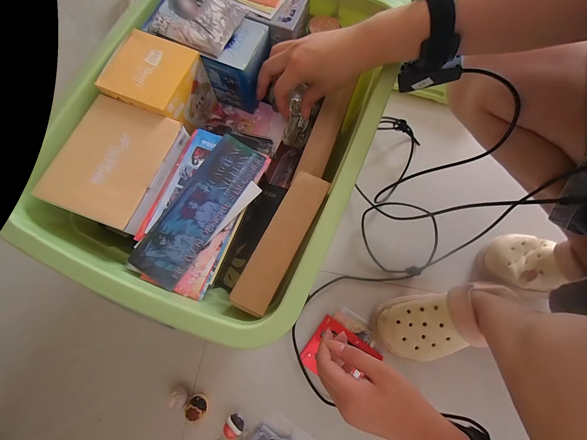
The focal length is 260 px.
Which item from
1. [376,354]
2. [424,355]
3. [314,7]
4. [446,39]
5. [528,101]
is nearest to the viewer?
[446,39]

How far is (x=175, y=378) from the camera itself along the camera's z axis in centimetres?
46.7

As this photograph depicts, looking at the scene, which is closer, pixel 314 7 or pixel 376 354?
pixel 314 7

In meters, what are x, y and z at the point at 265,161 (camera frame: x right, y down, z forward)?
(-0.033, -0.069, 0.309)

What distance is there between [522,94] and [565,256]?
0.281 m

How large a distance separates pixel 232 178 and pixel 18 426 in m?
0.678

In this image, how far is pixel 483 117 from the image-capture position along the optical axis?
1.179 ft

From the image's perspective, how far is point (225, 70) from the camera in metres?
0.328

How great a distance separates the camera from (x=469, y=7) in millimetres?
244

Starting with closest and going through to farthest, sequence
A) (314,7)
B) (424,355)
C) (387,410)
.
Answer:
(387,410)
(314,7)
(424,355)

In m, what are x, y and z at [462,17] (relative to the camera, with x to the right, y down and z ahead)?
(0.161, -0.194, 0.251)

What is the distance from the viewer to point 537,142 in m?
0.343

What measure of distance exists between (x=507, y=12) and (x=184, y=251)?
1.272 feet

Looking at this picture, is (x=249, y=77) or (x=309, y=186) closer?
(x=309, y=186)

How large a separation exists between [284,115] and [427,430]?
0.388 m

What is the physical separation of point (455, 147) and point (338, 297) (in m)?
0.417

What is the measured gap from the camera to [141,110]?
1.006 feet

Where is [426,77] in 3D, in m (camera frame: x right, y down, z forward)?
(0.162, -0.173, 0.318)

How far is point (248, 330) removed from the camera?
0.239m

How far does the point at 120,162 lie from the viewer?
0.293 metres

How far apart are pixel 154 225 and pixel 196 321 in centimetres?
11.8

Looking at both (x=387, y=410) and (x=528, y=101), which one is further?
(x=528, y=101)

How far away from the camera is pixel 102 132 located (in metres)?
0.300
